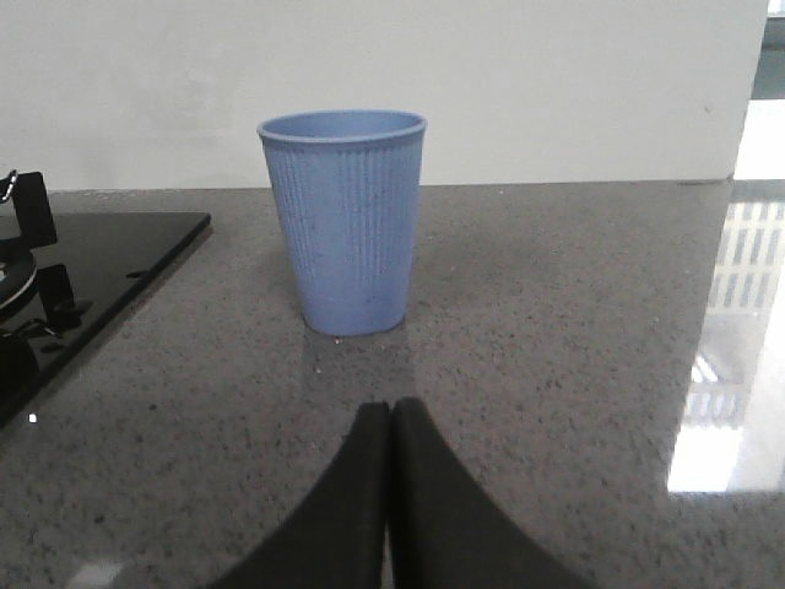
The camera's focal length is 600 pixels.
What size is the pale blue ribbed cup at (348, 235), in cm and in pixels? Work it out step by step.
Actual size: about 12.1 cm
Edge pixels: (341, 111), (355, 334)
Apparent size = sqrt((355 - 341)^2 + (334 - 111)^2) = 223 px
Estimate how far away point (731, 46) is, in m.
0.535
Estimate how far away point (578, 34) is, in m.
0.537
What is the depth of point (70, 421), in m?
0.258
